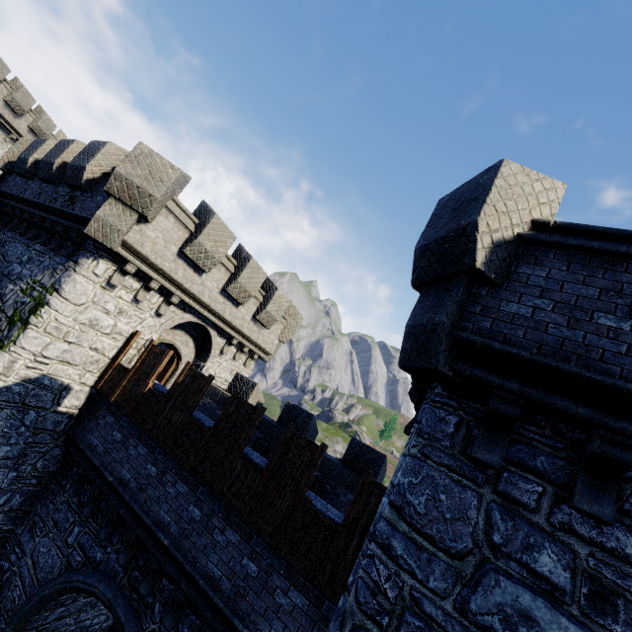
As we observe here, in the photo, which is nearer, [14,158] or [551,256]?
[551,256]

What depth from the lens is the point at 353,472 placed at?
10375 millimetres

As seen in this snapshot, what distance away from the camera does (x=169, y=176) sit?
375 inches

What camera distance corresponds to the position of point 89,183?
10.2 m

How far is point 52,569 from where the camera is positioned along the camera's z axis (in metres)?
8.73

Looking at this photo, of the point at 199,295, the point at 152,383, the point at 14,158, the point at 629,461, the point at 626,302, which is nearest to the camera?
the point at 629,461

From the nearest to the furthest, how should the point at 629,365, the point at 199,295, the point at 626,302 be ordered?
1. the point at 629,365
2. the point at 626,302
3. the point at 199,295

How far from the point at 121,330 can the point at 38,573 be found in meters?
7.07

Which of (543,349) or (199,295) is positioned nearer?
(543,349)

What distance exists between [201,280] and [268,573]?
9.40m

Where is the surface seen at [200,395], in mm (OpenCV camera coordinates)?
(-3194, 2207, 8773)

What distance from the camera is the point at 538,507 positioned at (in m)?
3.46

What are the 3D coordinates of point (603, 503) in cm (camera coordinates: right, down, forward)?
(291, 189, 319)

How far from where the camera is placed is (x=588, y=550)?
3188 mm

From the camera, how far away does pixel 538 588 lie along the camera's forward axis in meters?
3.19

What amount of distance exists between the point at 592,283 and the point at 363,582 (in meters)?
4.53

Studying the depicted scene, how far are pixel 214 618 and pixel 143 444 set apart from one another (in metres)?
4.56

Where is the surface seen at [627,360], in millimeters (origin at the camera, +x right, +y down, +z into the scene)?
(3341, 482, 3389)

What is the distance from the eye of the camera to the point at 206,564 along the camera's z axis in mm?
6980

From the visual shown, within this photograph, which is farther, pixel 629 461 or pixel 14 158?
pixel 14 158

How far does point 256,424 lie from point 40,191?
1224 centimetres

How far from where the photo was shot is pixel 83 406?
10422mm

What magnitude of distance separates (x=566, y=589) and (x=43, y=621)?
1317 centimetres
